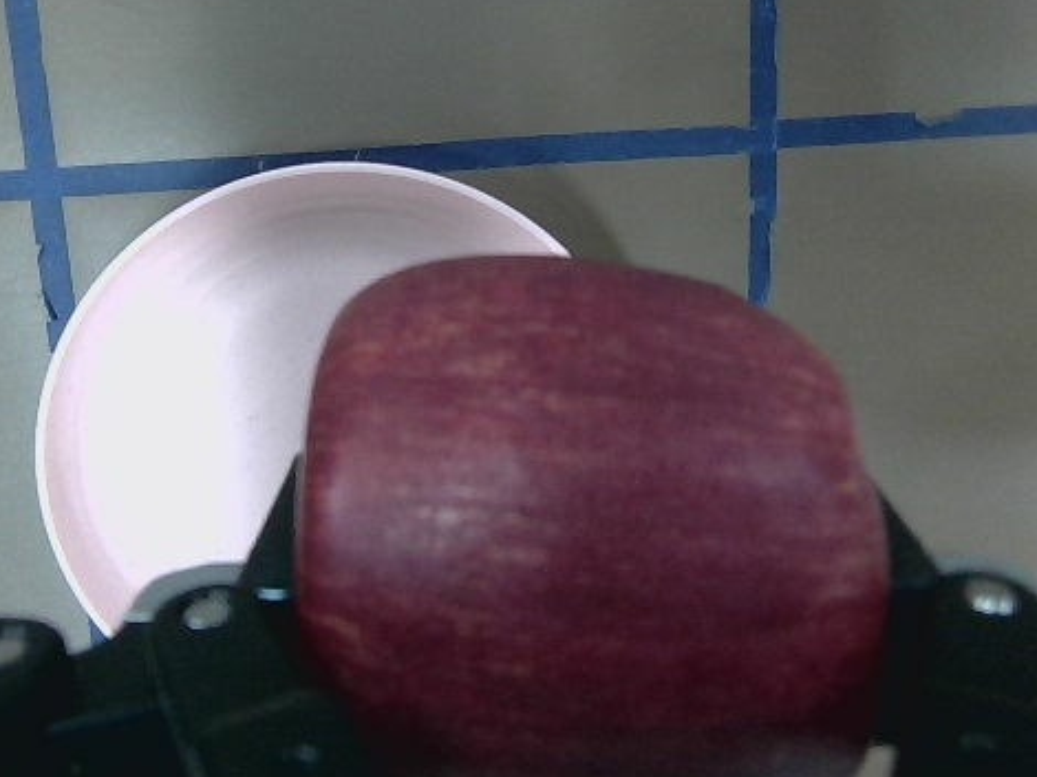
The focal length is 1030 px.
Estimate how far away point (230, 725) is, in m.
0.083
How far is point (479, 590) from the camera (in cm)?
10.5
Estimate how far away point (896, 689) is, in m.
0.109
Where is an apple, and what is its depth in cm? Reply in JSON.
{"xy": [592, 546], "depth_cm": 10.6}
